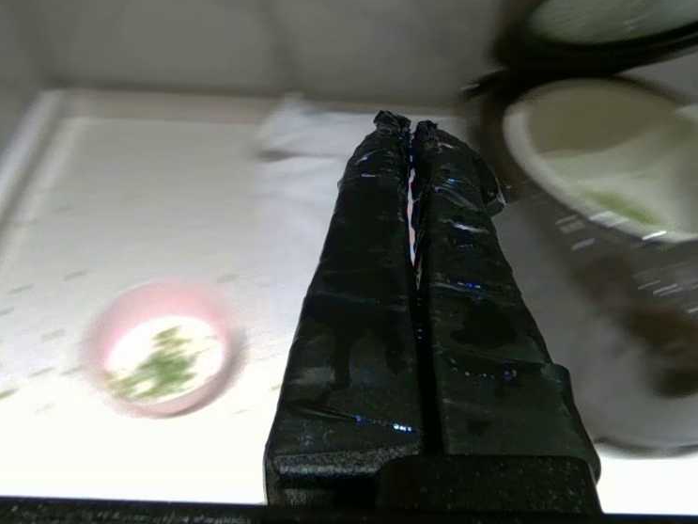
Tell me the width of the small pink bowl in the real world. In centimetres, please. 12.5 cm
How far is the small pink bowl from where the picture was taken in centimetres? 55.2 cm
